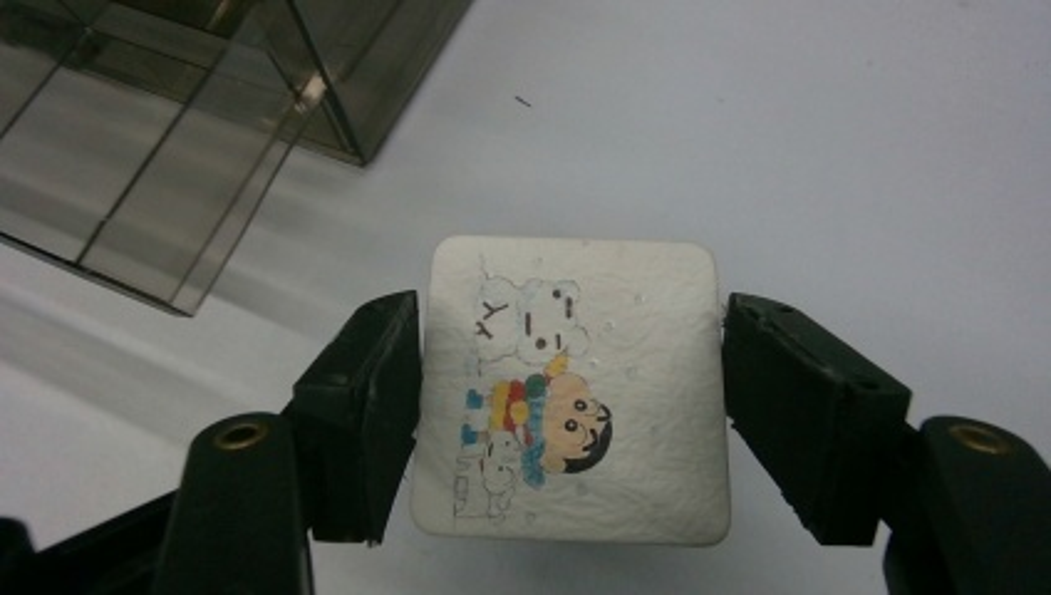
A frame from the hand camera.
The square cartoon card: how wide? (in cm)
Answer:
About 4.8 centimeters, judging by the image.
